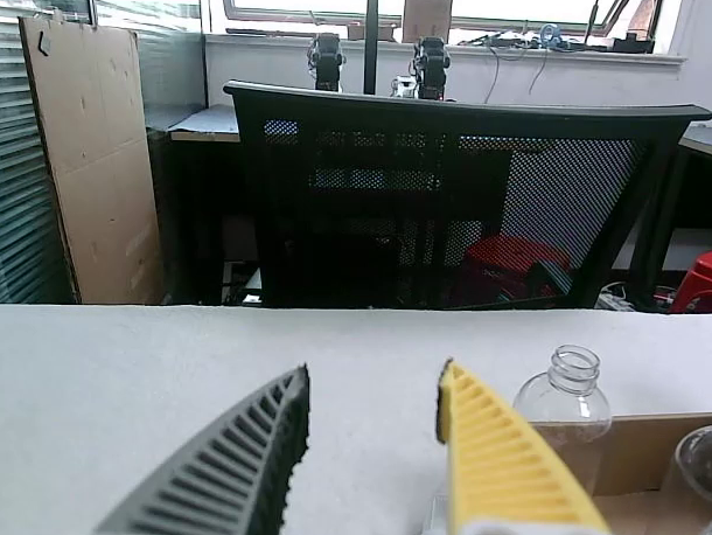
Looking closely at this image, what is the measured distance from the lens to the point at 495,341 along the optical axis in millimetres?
446

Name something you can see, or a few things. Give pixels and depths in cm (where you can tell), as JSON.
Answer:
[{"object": "bottle", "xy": [570, 395], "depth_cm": 21.8}, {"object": "black mesh chair", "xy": [442, 197]}]

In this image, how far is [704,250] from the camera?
2101 mm

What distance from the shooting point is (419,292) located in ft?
2.185

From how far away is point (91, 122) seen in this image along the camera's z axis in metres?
1.040

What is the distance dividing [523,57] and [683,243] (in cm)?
96.6

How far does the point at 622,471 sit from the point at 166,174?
4.534 feet

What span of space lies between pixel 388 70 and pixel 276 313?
1.664 metres

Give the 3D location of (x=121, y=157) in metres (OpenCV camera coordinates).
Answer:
(-0.520, -0.245, 1.169)

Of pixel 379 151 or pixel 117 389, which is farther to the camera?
pixel 379 151

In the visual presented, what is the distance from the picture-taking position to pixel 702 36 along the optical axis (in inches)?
76.76

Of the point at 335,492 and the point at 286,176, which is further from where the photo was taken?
the point at 286,176

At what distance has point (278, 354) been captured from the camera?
414 millimetres

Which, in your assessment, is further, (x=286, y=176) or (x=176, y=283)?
(x=176, y=283)

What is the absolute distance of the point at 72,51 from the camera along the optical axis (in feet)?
3.175

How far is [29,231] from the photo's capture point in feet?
3.304

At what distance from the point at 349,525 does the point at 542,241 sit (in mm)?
451

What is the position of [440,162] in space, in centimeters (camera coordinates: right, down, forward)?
(8.7, -10.7, 53.9)
